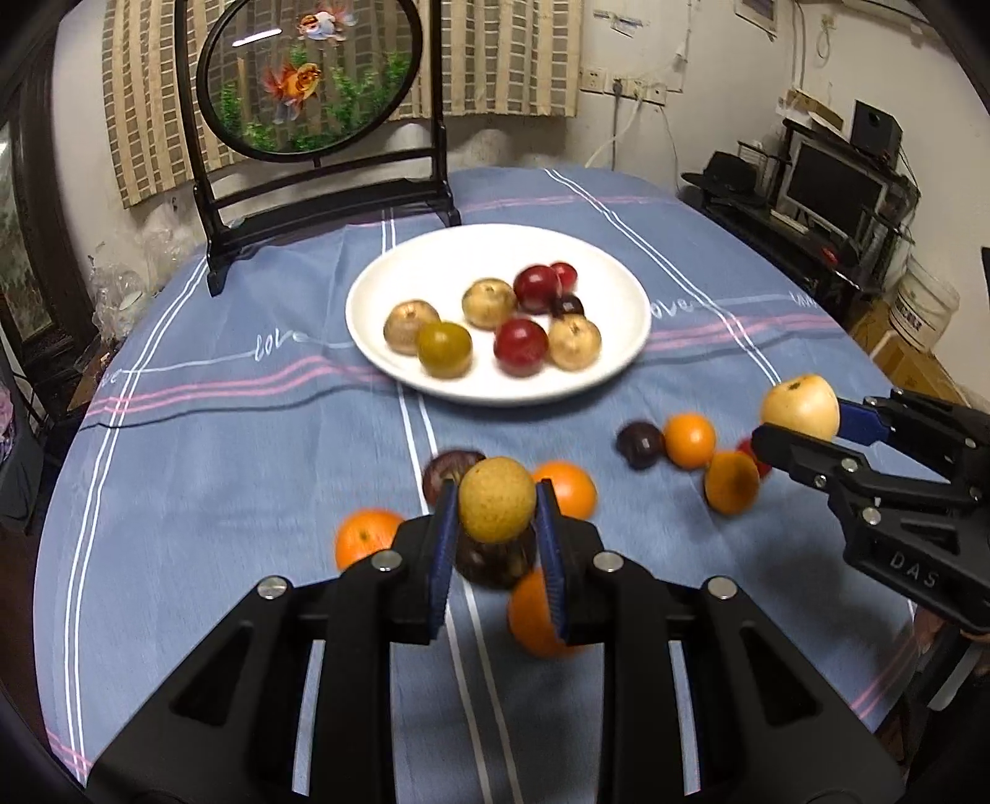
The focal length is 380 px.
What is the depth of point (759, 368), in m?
0.289
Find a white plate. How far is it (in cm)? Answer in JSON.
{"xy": [434, 266], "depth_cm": 37.4}
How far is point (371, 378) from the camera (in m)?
0.279
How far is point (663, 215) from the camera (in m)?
0.507
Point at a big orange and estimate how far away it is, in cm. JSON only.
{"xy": [365, 531], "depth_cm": 16.6}
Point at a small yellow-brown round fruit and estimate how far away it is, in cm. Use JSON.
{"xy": [496, 495], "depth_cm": 10.7}
